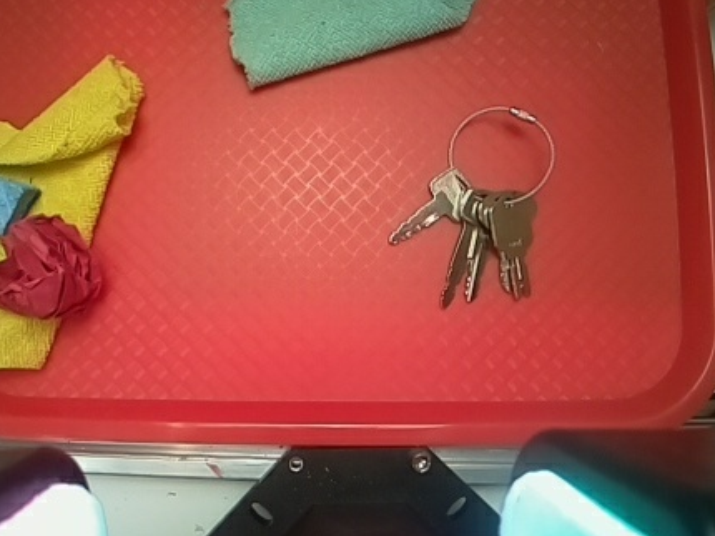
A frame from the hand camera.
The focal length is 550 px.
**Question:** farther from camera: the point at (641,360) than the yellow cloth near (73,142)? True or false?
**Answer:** true

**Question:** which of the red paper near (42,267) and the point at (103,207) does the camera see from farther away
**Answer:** The point at (103,207) sits farther back.

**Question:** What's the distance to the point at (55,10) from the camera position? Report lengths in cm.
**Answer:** The camera is 27.6 cm from the point at (55,10).

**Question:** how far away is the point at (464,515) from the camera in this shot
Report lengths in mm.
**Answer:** Roughly 252 mm.

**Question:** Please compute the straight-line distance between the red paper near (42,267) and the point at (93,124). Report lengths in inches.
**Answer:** I'd say 2.9 in.

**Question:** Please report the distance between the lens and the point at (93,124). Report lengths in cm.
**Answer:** I'd say 24.7 cm.

